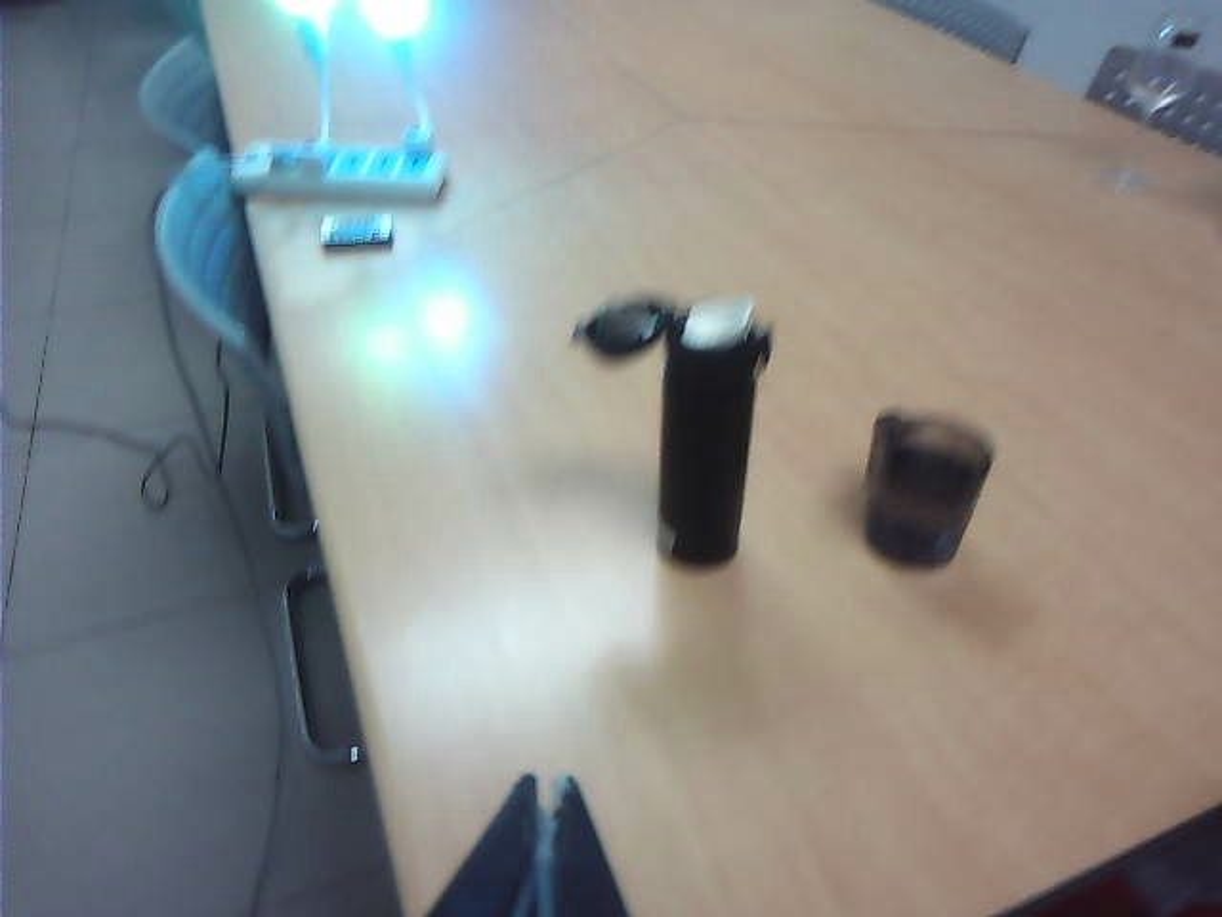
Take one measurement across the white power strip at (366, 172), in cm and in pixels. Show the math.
Real span ≈ 27.9 cm
Opposite edges: (231, 169), (443, 175)
Span in the image = sqrt((443 - 231)^2 + (175 - 169)^2) = 212 px
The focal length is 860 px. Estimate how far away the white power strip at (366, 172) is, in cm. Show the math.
Depth = focal length * real span / span in the image = 860 * 27.9 / 212 = 113.2 cm
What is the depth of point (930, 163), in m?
1.310
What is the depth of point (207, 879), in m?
1.244
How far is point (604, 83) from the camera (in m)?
1.571
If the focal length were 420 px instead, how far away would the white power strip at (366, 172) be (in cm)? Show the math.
Depth = focal length * real span / span in the image = 420 * 27.9 / 212 = 55.3 cm
